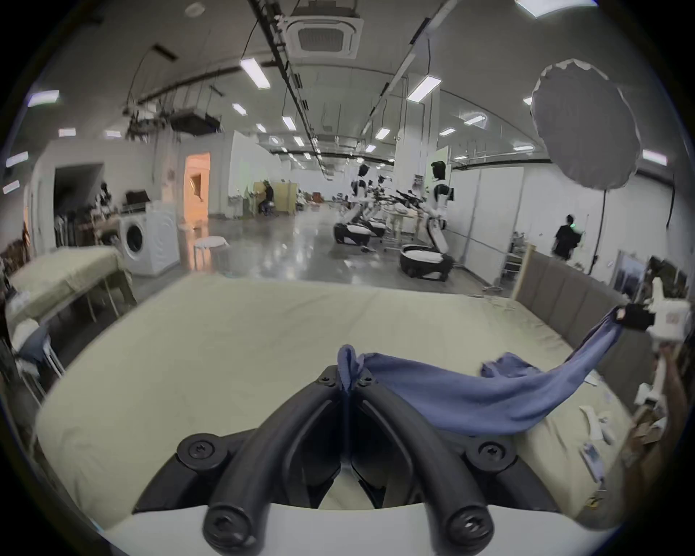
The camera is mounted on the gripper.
Depth difference? the surface at column 340, row 106 vs. the surface at column 231, row 150.
1) 1.8 ft
2) 3.2 ft
=> 2)
Where along the depth axis is the surface at column 308, row 244, counting from the camera?
1) 7.5 ft
2) 21.2 ft
3) 12.7 ft
=> 3)
distance the surface at column 308, row 244 and the surface at column 380, row 275
1) 2.1 ft
2) 9.9 ft
3) 5.9 ft
4) 3.5 ft
=> 3)
how far is the surface at column 231, row 150 from the surface at column 340, row 106 in real life
1) 14.5 ft
2) 30.8 ft
=> 1)
